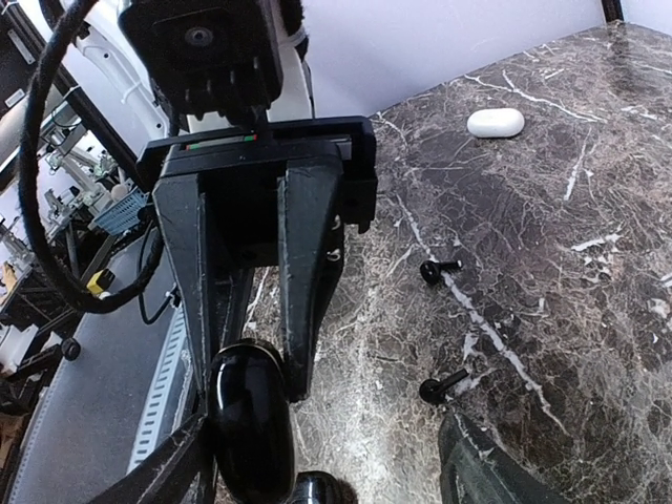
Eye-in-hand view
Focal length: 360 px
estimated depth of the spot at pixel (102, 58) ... 30.9 centimeters.
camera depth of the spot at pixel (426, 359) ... 22.6 centimeters.
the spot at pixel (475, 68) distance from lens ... 55.0 centimeters.
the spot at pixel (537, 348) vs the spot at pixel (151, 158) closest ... The spot at pixel (151, 158).
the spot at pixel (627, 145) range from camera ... 24.2 centimeters.
